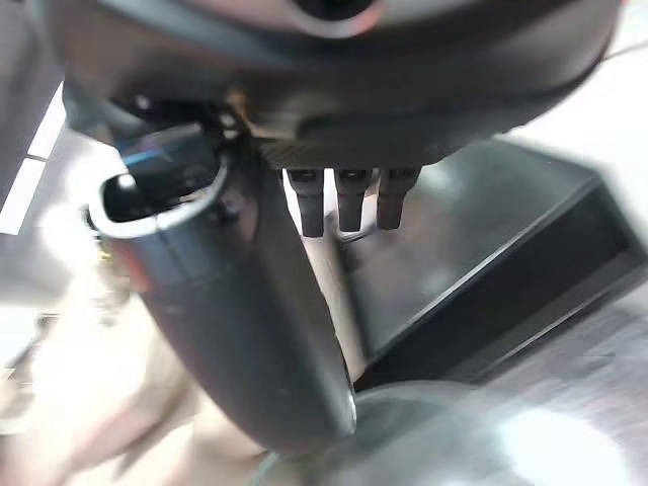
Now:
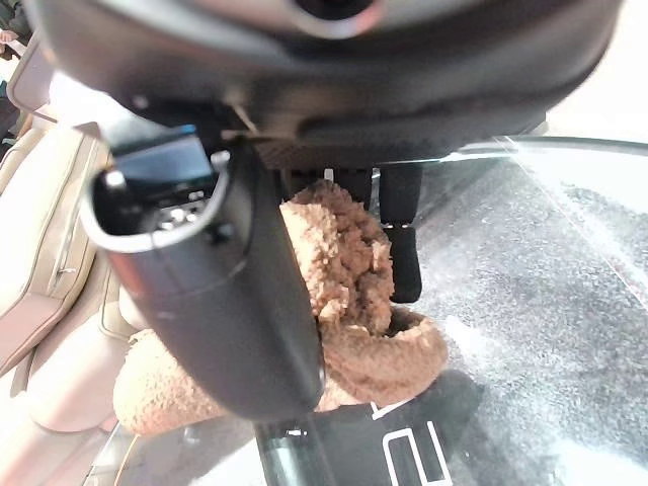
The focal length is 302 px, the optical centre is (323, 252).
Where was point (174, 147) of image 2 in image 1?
moved
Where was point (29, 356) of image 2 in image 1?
[128, 451]
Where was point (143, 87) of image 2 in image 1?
on the gripper
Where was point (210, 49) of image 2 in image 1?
on the gripper
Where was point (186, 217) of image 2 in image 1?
moved
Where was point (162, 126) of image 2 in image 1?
moved
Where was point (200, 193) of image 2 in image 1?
moved
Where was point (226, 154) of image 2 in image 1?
moved
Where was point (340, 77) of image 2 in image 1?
on the gripper
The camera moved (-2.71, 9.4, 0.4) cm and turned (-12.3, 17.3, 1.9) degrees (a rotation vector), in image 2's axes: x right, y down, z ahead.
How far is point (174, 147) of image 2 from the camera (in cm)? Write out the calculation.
In image 1: it moved, so can't triangulate
Estimated depth ~ 4.8 cm
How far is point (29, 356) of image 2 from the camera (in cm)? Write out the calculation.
In image 1: (128, 451)
Lens distortion: small
Corrected for the turn = (128, 451) rotated by (12.3, -17.3, -1.9) degrees = (11, 416)
Parallax in y = 416 - 356 = 60 px
Pixels from centre = 416 - 252 = 164 px
Depth = (focal length * move down - pixels from centre * move ahead) / parallax = (302 * 9.4 - 164 * 0.4) / 60 = (2838.8 - 65.6) / 60 = 2773.2 / 60 = 46.2 cm
